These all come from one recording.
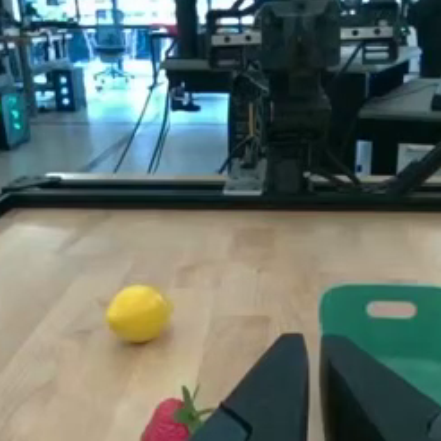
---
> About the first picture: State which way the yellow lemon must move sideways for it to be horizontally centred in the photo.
right
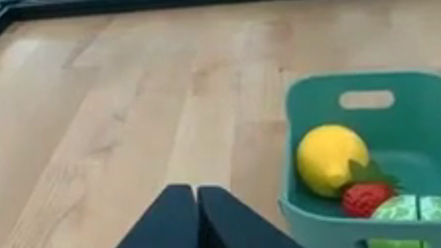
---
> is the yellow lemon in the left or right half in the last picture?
right
